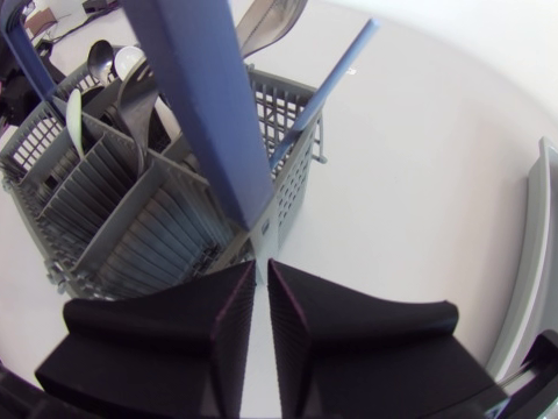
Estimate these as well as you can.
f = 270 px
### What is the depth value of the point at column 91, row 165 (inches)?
5.1

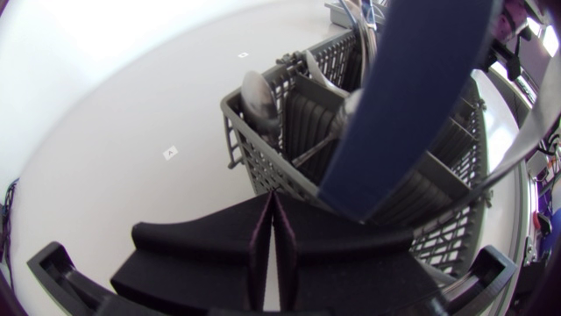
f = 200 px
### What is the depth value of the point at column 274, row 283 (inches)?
5.5

